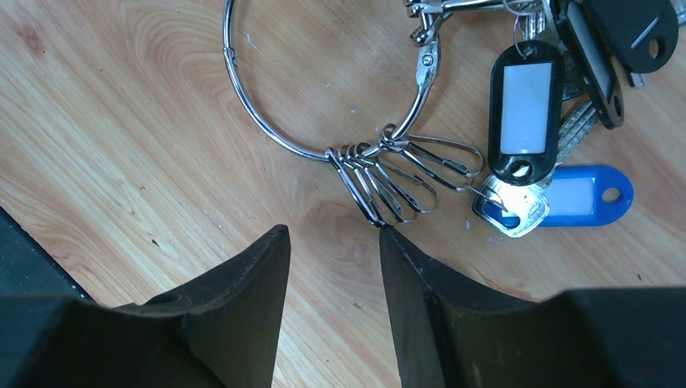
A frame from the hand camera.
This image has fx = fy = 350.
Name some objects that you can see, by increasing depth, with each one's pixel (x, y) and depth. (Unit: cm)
black key tag: [642, 35], 9.7 cm
black key tag: [586, 47], 9.9 cm
silver key: [535, 26], 11.0 cm
black key tag: [527, 83], 11.4 cm
silver key: [530, 203], 12.6 cm
metal snap hook: [407, 147], 13.6 cm
metal key ring: [362, 167], 14.4 cm

